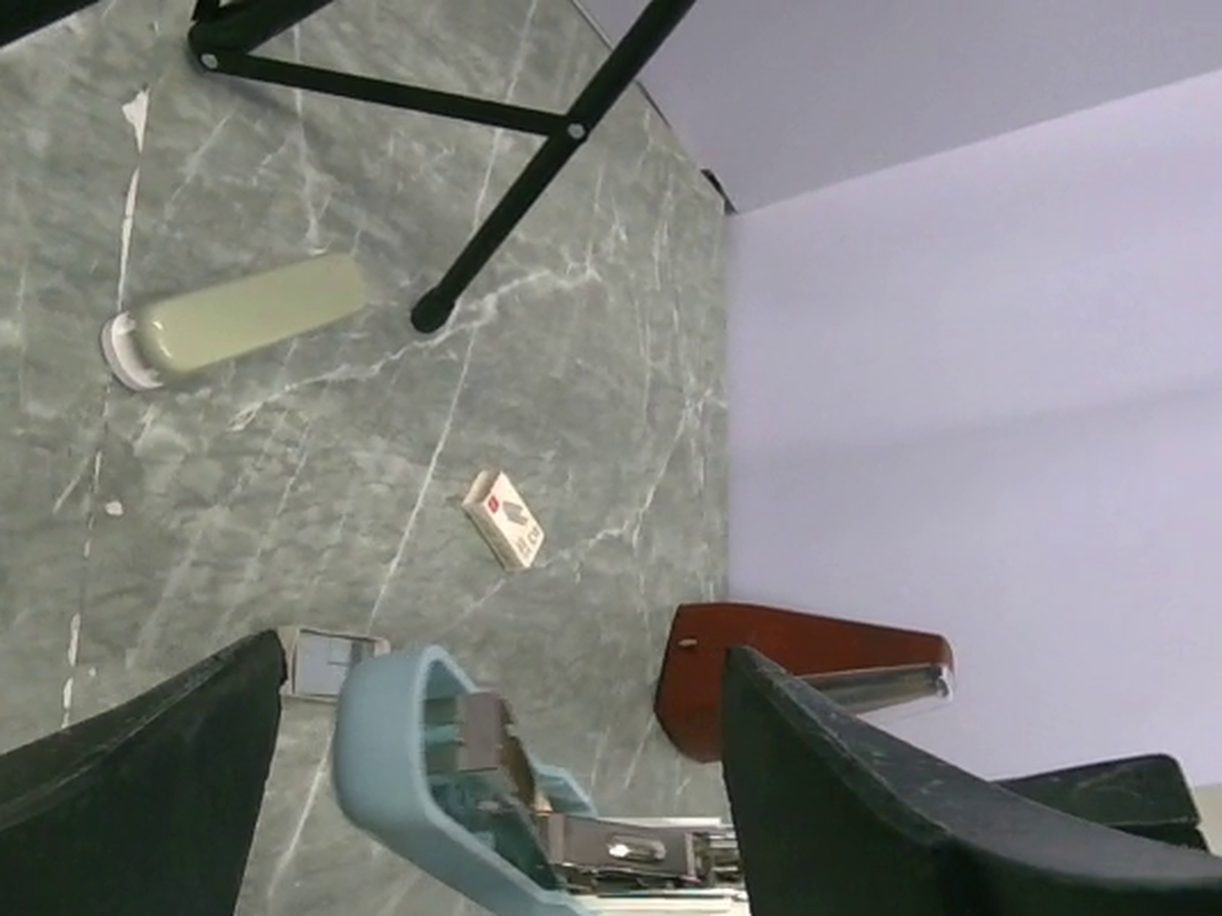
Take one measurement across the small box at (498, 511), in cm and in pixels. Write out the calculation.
Physical span ~ 5.8 cm
Edge pixels: (476, 479), (531, 560)
Span in pixels = sqrt((531 - 476)**2 + (560 - 479)**2) = 98 px
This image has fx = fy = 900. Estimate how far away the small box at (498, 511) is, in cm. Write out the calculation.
Distance = focal length * physical span / span in pixels = 900 * 5.8 / 98 = 53.3 cm
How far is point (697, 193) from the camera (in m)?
0.838
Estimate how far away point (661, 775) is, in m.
0.680
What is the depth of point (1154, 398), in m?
0.692
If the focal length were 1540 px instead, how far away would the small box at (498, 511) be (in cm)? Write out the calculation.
Distance = focal length * physical span / span in pixels = 1540 * 5.8 / 98 = 91.1 cm
